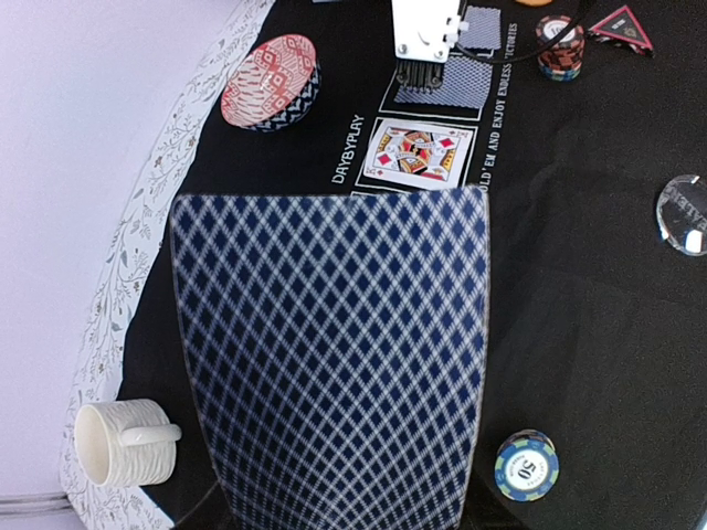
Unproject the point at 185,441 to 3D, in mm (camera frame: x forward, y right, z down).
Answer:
(341, -175, 191)

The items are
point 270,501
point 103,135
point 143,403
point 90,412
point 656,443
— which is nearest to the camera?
point 270,501

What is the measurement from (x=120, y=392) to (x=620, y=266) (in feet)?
1.807

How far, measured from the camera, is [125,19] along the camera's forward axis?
1.294 ft

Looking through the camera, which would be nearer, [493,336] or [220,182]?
[493,336]

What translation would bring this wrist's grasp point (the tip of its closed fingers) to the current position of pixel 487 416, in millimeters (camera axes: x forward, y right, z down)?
(140, 94, 57)

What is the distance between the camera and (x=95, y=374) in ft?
1.476

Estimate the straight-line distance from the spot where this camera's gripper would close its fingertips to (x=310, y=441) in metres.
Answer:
0.040

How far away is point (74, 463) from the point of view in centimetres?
44.3

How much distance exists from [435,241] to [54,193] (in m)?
0.549

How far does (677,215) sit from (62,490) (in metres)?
0.941

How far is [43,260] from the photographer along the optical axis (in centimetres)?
41.0

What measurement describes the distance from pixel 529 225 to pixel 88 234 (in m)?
0.560

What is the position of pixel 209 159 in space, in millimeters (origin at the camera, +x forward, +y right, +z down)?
(426, -172, -122)

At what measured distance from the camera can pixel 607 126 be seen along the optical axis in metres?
0.240

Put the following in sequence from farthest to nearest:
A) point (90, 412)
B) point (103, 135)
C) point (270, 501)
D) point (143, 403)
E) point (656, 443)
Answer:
point (103, 135)
point (143, 403)
point (90, 412)
point (656, 443)
point (270, 501)

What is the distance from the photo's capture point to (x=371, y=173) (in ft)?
1.054

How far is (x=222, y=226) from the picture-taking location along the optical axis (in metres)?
0.056

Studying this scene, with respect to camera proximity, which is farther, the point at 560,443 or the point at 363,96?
the point at 363,96

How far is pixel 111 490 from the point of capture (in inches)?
15.26

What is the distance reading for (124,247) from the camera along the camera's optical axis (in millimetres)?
479

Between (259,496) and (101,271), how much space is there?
57.3 centimetres

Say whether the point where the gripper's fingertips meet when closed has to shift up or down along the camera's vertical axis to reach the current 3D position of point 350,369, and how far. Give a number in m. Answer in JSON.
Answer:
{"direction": "up", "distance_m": 0.034}

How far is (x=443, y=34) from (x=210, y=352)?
0.819 ft

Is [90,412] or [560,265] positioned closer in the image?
[560,265]

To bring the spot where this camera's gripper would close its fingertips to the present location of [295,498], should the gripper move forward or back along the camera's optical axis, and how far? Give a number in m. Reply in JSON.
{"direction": "back", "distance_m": 0.033}

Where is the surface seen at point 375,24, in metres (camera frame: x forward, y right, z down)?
(0.373, 0.028, -0.268)
